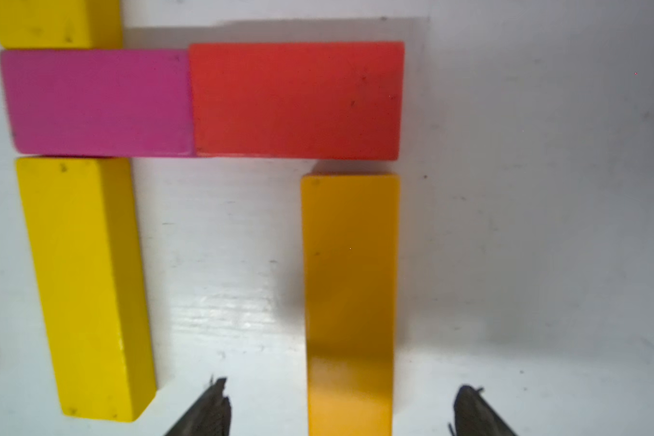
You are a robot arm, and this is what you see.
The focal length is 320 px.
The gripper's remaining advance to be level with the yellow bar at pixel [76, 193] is 36 mm.
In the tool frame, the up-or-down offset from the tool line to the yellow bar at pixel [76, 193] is 48 mm up.
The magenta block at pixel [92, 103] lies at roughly 99 mm from the camera.
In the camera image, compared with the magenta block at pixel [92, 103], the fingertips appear lower.
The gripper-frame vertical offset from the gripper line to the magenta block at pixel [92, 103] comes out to 73 mm up.
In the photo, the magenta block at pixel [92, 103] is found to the left of the gripper.
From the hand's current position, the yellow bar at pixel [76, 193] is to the left.
